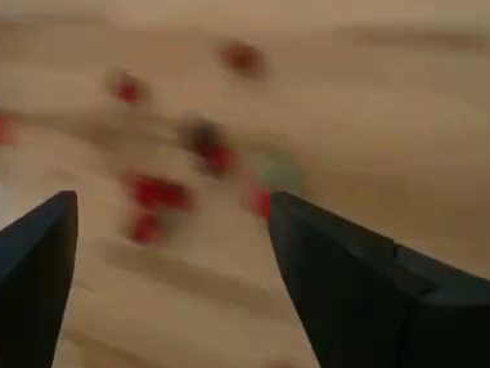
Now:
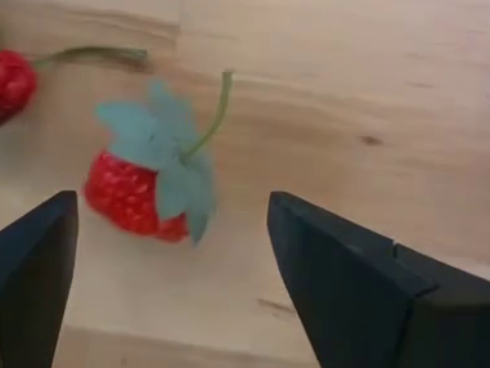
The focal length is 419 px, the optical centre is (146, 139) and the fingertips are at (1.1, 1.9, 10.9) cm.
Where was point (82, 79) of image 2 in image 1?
[258, 156]
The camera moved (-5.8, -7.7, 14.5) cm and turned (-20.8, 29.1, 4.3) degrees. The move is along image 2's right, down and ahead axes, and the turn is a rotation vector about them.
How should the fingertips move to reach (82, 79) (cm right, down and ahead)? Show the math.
Match in image 1: (258, 156)
Lens distortion: small
With the camera's turn undone = (258, 156) rotated by (20.8, -29.1, -4.3) degrees = (33, -5)
Parallax in y = -5 − 79 = -84 px
Pixels from centre = -5 − 139 = -144 px
Depth = (focal length × move down − pixels from centre × move ahead) ÷ parallax = (419 × (-7.7) − (-144) × 14.5) ÷ (-84) = (-3226.3 − (-2088)) ÷ (-84) = -1138.3 ÷ (-84) = 13.6 cm
Right of the camera = (x − centre x) × depth ÷ focal length = (82 − 146) × 13.6 ÷ 419 = -2.1 cm
Down from the camera = (y − centre y) × depth ÷ focal length = (79 − 139) × 13.6 ÷ 419 = -1.9 cm
From the fingertips = (right, down, depth) − fingertips = (-2.1, -1.9, 13.6) − (1.1, 1.9, 10.9) = (-3.2, -3.8, 2.7) cm
Would closing now pinch that exact spot? no
